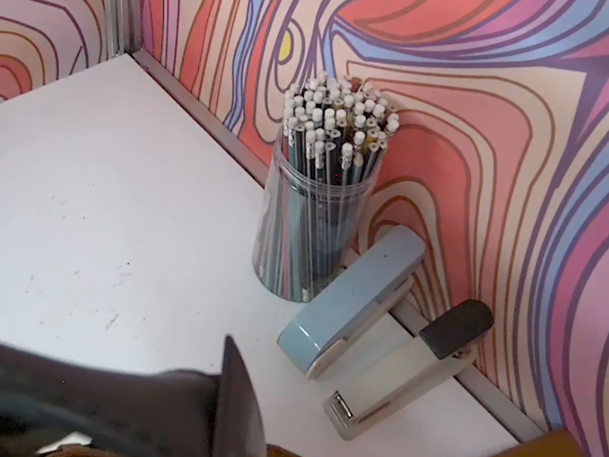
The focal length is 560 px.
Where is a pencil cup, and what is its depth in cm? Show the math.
Location: (312, 212)
Endpoints: (261, 217), (354, 235)
Span in pixels = √((354 - 261)² + (235 - 217)²) = 95 px
Real span ≈ 7.9 cm
Distance = focal length · real span / span in pixels = 560 · 7.9 / 95 = 46.6 cm
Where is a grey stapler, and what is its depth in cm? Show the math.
Location: (368, 289)
Endpoints: (292, 360), (419, 239)
Span in pixels = √((419 - 292)² + (360 - 239)²) = 175 px
Real span ≈ 15.1 cm
Distance = focal length · real span / span in pixels = 560 · 15.1 / 175 = 48.3 cm
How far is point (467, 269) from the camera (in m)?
0.485
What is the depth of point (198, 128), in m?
0.659
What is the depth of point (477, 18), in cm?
40.1
